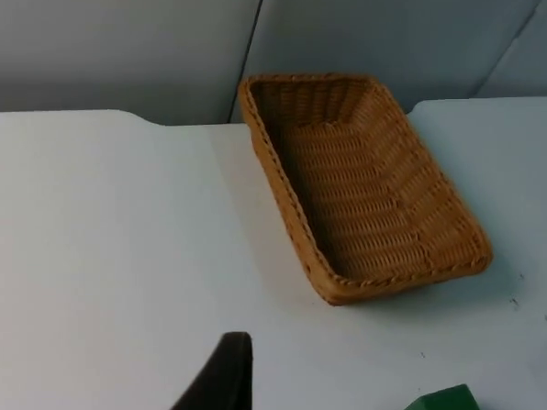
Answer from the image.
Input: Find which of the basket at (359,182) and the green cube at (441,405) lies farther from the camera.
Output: The basket
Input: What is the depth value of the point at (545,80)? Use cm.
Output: 93.0 cm
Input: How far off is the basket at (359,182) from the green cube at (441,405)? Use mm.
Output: 294 mm
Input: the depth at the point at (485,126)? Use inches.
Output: 32.8 in
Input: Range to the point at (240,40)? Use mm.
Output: 673 mm
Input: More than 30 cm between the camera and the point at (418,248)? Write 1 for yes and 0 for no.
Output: 1
